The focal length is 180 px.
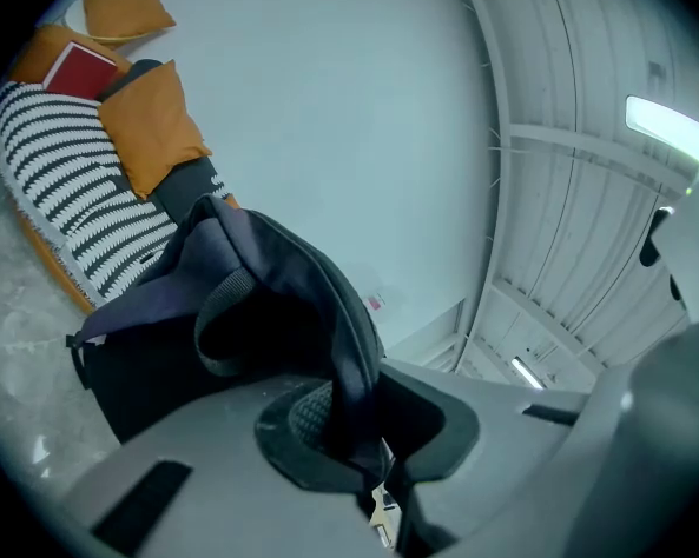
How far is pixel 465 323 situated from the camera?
10.437 feet

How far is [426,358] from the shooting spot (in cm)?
364.2

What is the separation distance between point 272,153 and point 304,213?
38.7 cm

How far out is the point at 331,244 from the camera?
121.8 cm

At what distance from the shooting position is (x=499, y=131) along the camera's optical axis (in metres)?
1.002

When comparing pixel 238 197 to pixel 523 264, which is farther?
pixel 523 264

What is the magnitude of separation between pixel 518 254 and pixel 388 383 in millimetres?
2647

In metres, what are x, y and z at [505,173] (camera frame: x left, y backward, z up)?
(-1.457, -1.168, 0.994)

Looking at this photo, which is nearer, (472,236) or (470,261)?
(472,236)

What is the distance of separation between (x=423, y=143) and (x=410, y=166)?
205 mm

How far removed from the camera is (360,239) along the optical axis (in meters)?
1.281

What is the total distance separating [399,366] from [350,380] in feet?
0.091

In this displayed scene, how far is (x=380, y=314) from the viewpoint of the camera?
4.570 ft

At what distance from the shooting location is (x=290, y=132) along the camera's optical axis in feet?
2.461

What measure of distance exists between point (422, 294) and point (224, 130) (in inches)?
87.18

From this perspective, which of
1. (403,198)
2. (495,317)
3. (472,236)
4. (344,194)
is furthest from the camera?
(495,317)

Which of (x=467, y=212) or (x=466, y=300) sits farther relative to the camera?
(x=466, y=300)

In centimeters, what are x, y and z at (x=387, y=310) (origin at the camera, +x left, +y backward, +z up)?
(-30.2, -139.7, -25.4)

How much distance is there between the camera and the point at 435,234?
5.009ft

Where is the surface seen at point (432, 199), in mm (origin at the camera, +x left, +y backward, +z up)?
(-676, -1297, 657)

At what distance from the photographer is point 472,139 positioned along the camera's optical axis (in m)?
1.067

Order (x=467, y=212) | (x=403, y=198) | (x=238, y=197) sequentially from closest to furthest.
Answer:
(x=238, y=197) → (x=403, y=198) → (x=467, y=212)

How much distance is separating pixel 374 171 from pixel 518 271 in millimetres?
2290
